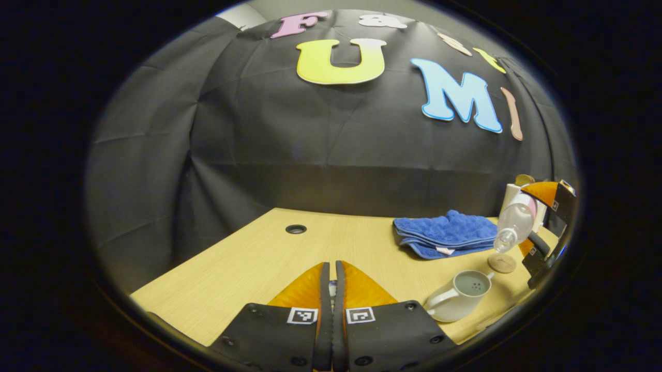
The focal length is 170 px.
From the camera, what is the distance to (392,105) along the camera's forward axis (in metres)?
0.434

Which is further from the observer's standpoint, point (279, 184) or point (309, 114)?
point (279, 184)

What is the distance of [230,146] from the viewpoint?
0.522m

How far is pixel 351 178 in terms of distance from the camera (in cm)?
51.1

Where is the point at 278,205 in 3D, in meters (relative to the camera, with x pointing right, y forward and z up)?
(-0.195, 0.585, -0.067)

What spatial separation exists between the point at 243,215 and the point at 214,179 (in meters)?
0.213

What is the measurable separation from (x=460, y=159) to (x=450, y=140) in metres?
0.079

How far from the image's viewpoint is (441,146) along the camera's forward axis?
43.2 centimetres

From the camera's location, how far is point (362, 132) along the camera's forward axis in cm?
47.1

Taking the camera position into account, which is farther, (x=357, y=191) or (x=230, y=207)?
(x=230, y=207)

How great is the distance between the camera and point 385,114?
0.447m

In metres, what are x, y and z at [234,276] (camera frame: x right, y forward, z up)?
(-0.169, 0.214, -0.171)

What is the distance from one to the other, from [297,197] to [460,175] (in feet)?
1.883

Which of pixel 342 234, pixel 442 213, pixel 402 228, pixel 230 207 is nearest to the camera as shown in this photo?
pixel 402 228

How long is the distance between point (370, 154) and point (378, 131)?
8.8 centimetres

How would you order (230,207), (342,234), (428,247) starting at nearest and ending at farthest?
(428,247)
(342,234)
(230,207)

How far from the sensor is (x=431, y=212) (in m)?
0.488

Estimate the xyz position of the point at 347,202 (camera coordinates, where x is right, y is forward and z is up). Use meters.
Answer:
(0.051, 0.536, -0.048)

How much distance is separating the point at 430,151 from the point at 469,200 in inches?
10.21

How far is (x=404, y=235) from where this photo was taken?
1.131 ft

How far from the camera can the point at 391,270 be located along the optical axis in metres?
0.265

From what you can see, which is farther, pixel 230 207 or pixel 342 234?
pixel 230 207

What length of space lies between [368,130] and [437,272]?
0.462 meters
